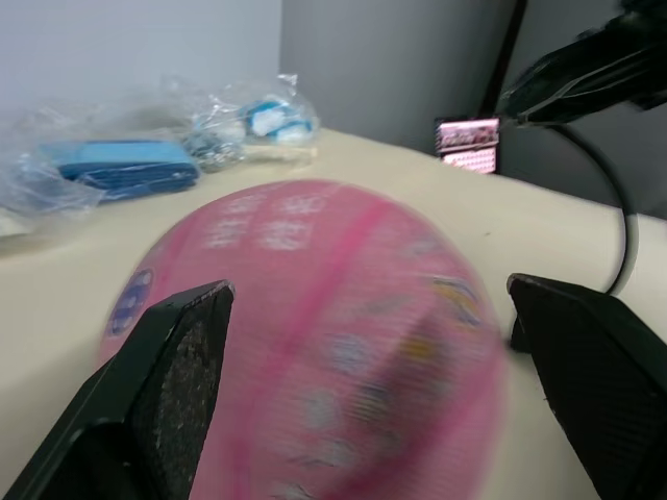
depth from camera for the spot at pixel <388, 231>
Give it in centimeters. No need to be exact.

roughly 14 centimeters

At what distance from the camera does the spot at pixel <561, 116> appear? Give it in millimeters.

roughly 193 millimeters

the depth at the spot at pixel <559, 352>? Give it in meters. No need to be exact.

roughly 0.08 meters

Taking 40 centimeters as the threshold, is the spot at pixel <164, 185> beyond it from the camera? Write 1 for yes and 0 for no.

1

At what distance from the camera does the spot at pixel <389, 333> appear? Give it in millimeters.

roughly 116 millimeters

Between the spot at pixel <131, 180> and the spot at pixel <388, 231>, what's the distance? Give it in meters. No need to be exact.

roughly 0.45 meters

